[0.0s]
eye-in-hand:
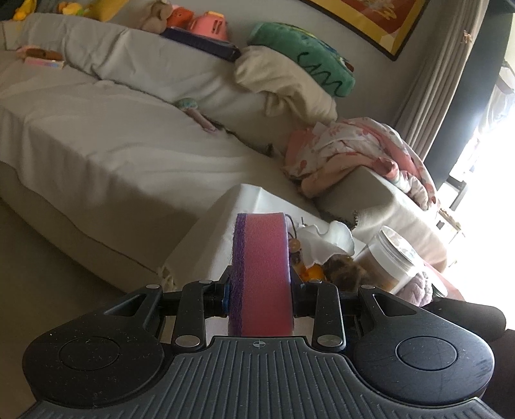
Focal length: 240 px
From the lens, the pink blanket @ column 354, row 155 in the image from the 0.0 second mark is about 26.2 in away.
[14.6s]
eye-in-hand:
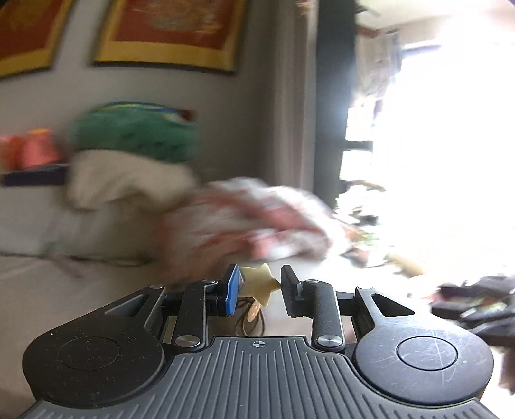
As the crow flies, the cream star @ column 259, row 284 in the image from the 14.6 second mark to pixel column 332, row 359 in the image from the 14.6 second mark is 3.9 in.
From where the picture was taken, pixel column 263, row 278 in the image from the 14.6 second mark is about 5.9 in away.
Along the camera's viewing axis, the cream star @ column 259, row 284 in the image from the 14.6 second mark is 5.9 in out.
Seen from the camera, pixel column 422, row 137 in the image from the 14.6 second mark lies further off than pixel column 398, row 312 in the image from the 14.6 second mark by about 78.9 in.
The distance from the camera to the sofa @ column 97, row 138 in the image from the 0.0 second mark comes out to 17.1 in.
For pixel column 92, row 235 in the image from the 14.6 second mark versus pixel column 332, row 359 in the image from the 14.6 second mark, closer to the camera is pixel column 332, row 359 in the image from the 14.6 second mark.
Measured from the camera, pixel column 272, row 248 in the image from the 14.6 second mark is 20.3 in away.
